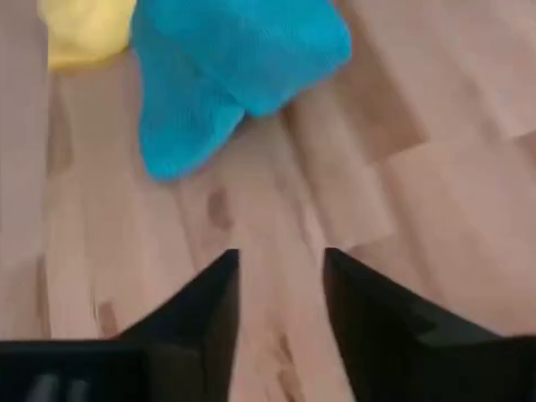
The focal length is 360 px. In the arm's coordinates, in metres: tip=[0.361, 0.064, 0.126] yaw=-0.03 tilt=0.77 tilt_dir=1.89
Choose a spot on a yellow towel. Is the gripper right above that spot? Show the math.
Yellow towel: at (86, 22)
Where the gripper would land: (332, 302)
Gap right in the image ≈ -0.214 m
Gap up in the image ≈ 0.266 m
Image right, in the arm's axes = (cos(yaw), sin(yaw)) = (cos(-0.03), sin(-0.03)) = (1.000, -0.030)
Image up, in the arm's axes = (-sin(yaw), cos(yaw)) = (0.030, 1.000)
Move = gap right * image right + gap up * image up = -0.214 * (1.000, -0.030) + 0.266 * (0.030, 1.000) = (-0.206, 0.272) m
Goal = tip + move = (0.361, 0.064) + (-0.206, 0.272) = (0.155, 0.336) m
Length of the move = sqrt((-0.206)^2 + 0.272^2) = 0.341 m
Lined up (within 0.02 m)? 0.341 >= 0.02, so no
